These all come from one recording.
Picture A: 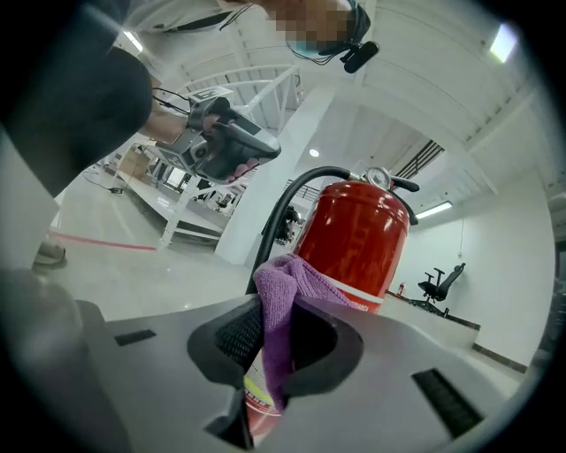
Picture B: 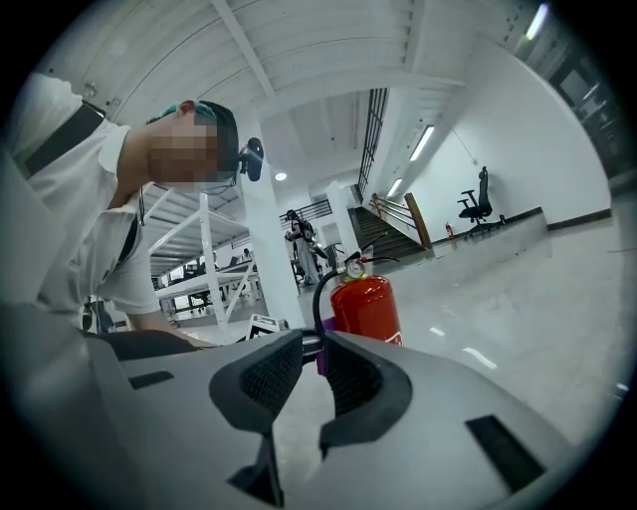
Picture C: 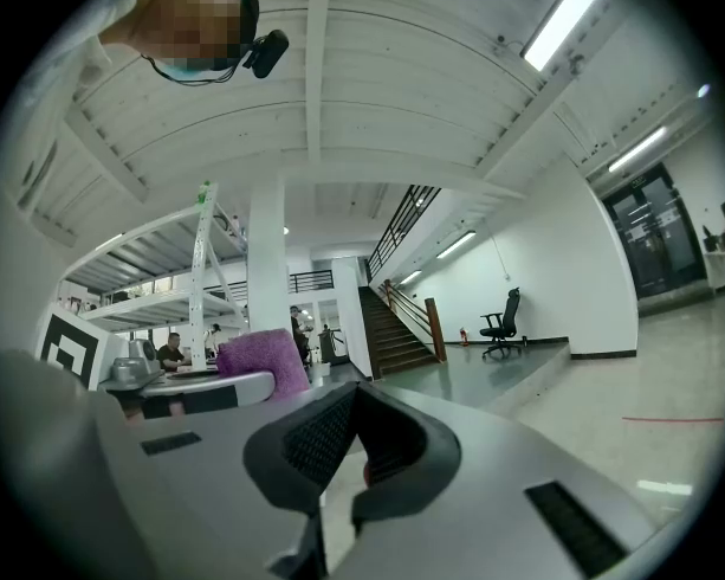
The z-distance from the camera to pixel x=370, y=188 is 5900 mm.
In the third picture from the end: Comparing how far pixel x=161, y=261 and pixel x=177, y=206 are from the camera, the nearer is pixel x=161, y=261.
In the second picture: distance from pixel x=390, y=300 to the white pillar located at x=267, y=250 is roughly 1089 mm
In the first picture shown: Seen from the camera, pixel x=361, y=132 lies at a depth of 4353 mm.
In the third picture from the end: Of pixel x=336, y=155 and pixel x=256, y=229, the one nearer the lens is pixel x=256, y=229.
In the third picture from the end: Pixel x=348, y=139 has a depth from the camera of 5009 mm.
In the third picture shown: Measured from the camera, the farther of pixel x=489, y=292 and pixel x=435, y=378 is pixel x=489, y=292.
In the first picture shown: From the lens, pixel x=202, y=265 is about 664 mm away.
